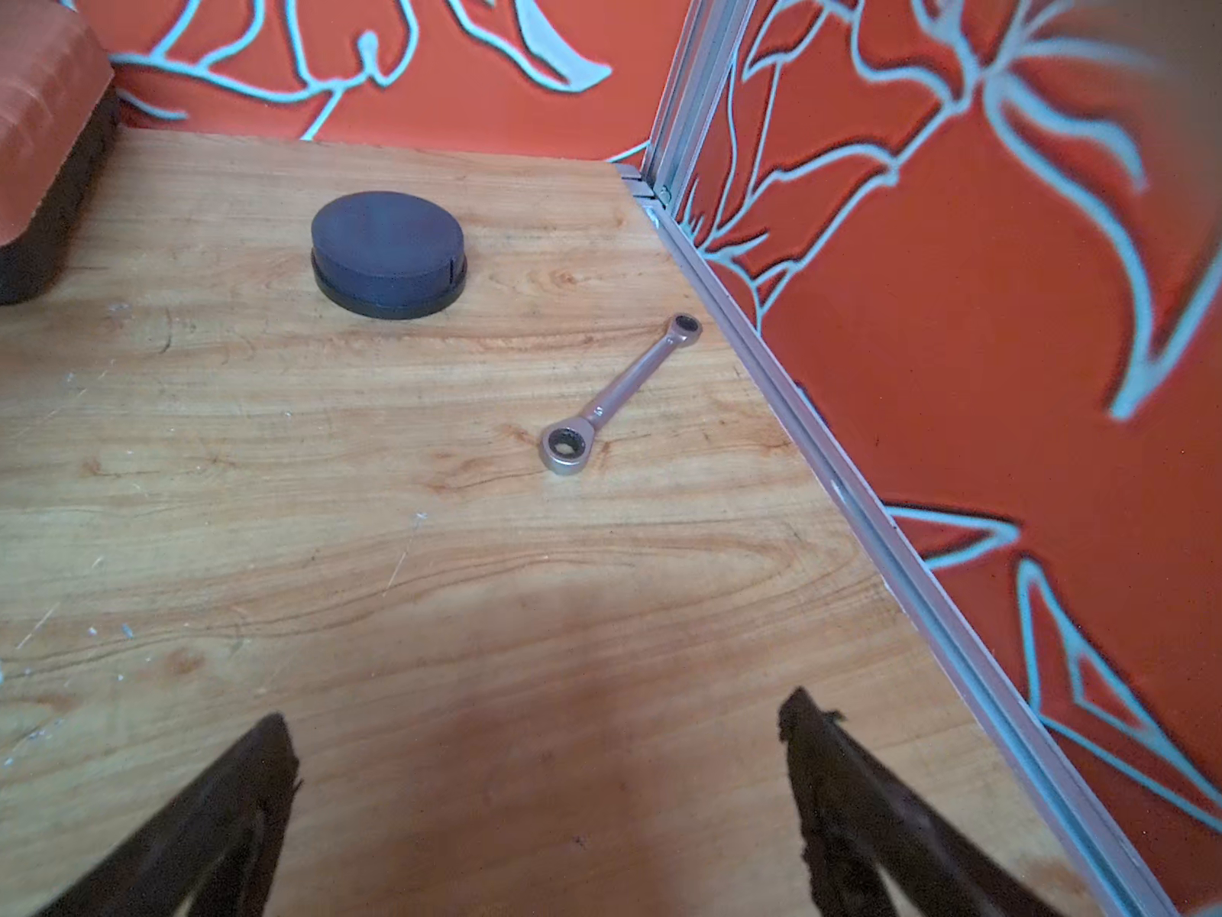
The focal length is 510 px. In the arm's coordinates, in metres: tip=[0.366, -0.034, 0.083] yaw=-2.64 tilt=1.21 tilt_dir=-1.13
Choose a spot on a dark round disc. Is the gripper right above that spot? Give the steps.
Dark round disc: pixel (389, 262)
Spot straight below the gripper: (500, 813)
Offset right in the picture ≈ -0.073 m
Offset up in the picture ≈ 0.214 m
Picture right, in the arm's axes = (cos(yaw), sin(yaw)) = (cos(-2.64), sin(-2.64)) = (-0.877, -0.481)
Picture up, in the arm's axes = (-sin(yaw), cos(yaw)) = (0.481, -0.877)
Move = offset right × picture right + offset up × picture up = -0.073 × (-0.877, -0.481) + 0.214 × (0.481, -0.877) = (0.167, -0.153) m
Goal = tip + move = (0.366, -0.034) + (0.167, -0.153) = (0.533, -0.187) m
Length of the move = √(0.167² + (-0.153)²) = 0.226 m
Lined up (within 0.02 m)? 0.226 ≥ 0.02, so no
